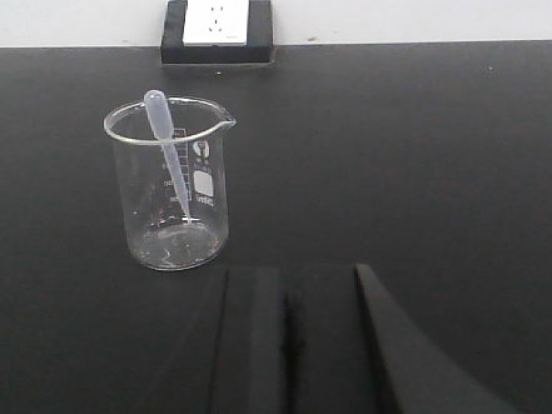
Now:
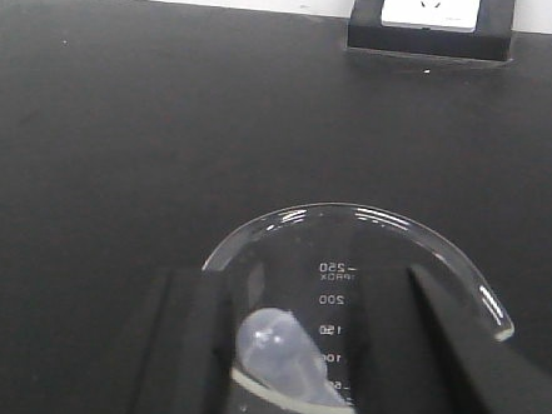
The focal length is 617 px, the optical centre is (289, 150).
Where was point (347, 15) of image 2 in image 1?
[158, 43]
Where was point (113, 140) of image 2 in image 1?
[1, 134]
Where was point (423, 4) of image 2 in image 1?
[210, 29]
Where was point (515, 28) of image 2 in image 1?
[275, 42]
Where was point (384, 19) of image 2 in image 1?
[185, 41]
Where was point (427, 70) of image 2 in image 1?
[219, 72]
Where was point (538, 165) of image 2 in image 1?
[286, 112]
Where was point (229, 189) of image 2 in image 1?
[95, 147]
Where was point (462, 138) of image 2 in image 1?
[242, 105]
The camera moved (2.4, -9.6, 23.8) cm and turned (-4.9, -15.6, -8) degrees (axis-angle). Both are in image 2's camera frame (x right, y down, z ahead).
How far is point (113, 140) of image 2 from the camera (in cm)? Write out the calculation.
Same point in image 1: (1, 134)
Lens distortion: small
With the camera's turn undone = (1, 134) rotated by (4.9, 15.6, 8) degrees = (193, 58)
Disparity in y = 58 - 140 = -82 px
Pixels from centre = 58 - 150 = -92 px
Depth = (focal length * move down - pixels from centre * move ahead) / disparity = (617 * (-9.6) - (-92) * 23.8) / (-82) = (-5923.2 - (-2189.6)) / (-82) = -3733.6 / (-82) = 45.5 cm
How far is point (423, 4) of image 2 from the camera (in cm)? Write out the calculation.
Same point in image 1: (210, 29)
Lens distortion: small
With the camera's turn undone = (210, 29) rotated by (4.9, 15.6, 8) degrees = (401, -26)
Disparity in y = -26 - 4 = -30 px
Pixels from centre = -26 - 150 = -176 px
Depth = (focal length * move down - pixels from centre * move ahead) / disparity = (617 * (-9.6) - (-176) * 23.8) / (-30) = (-5923.2 - (-4188.8)) / (-30) = -1734.4 / (-30) = 57.8 cm
